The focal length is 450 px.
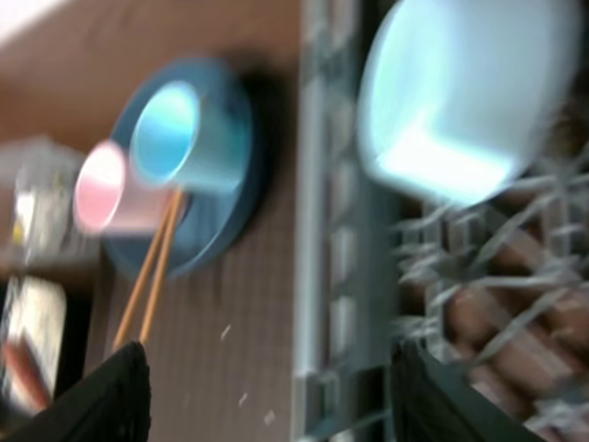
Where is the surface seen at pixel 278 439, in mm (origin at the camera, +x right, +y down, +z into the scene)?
(-13, 166, 338)

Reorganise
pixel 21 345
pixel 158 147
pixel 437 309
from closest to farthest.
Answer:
pixel 437 309, pixel 158 147, pixel 21 345

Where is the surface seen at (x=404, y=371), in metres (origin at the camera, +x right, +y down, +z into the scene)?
(0.021, 0.029, 0.088)

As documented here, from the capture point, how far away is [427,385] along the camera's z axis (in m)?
0.076

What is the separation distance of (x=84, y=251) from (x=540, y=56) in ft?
1.481

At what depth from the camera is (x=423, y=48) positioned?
0.643 feet

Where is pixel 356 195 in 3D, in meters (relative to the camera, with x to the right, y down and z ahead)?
(0.036, -0.015, 0.268)

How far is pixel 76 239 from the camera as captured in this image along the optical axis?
18.21 inches

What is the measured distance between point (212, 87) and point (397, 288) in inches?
9.32

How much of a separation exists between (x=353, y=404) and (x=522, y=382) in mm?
94

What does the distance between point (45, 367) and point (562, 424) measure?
54.7 cm

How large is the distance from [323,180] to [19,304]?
0.566 metres

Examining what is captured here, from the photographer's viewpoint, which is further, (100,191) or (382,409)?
(100,191)

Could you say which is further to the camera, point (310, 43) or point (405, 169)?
point (310, 43)

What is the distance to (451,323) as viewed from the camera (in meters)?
0.283

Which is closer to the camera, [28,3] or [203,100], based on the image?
[203,100]

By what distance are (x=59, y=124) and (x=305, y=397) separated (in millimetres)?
585

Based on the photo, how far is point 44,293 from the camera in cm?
56.9

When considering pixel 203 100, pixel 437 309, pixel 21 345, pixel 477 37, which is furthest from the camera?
pixel 21 345

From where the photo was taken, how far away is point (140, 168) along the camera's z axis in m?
0.348

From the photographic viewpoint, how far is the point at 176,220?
0.385m

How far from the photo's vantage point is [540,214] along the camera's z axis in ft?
0.826

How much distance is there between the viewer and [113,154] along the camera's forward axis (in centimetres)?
37.3
